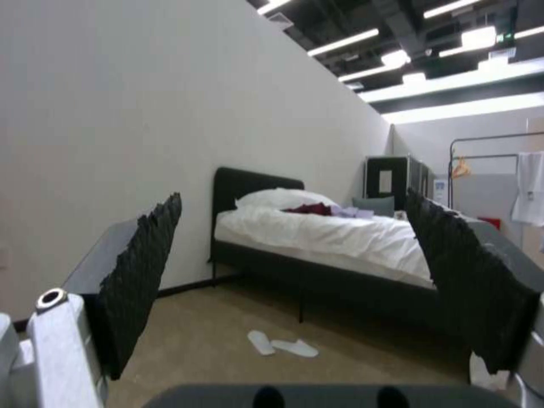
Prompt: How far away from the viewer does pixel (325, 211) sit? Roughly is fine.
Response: ~7 ft

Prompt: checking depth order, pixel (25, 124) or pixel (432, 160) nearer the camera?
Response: Pixel (25, 124)

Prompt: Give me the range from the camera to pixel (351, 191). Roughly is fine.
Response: ~15 ft

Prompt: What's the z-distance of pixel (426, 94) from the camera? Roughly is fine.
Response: ~23 ft

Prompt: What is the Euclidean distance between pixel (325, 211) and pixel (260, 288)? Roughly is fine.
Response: ~3 ft

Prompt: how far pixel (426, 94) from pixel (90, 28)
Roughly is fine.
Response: ~24 ft

